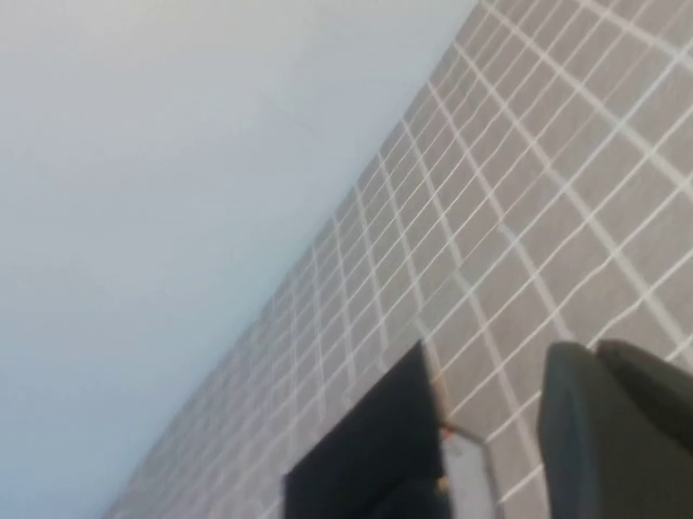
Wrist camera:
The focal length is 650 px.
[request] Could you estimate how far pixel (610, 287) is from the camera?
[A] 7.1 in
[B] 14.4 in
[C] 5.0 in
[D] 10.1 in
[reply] [B]
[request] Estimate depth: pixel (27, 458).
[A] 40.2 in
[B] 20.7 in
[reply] [A]
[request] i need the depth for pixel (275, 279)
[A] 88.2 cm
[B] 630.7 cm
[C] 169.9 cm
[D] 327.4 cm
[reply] [A]
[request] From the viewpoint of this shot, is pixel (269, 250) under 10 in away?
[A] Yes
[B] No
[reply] [B]
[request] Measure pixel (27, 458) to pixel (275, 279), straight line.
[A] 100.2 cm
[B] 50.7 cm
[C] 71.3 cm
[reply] [B]
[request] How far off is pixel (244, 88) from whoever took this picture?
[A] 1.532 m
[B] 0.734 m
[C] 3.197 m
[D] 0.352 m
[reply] [B]
